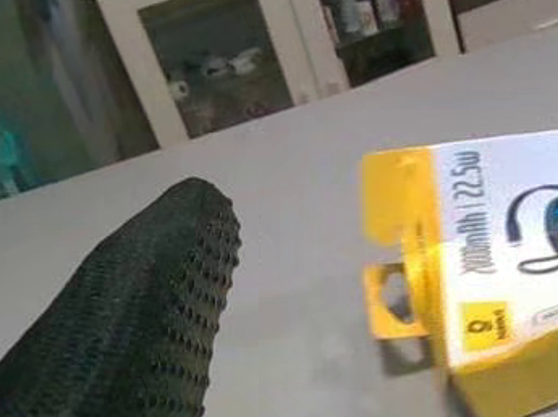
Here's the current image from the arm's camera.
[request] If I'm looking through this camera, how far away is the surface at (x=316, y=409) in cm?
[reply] 25.5
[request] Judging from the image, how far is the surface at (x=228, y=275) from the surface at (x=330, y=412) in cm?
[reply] 16.3
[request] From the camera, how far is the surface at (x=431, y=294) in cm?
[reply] 25.0
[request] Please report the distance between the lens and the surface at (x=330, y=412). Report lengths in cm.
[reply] 25.1
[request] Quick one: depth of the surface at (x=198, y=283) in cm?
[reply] 8.9
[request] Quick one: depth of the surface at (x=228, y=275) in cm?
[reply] 10.5
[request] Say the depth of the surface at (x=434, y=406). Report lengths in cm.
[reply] 23.4
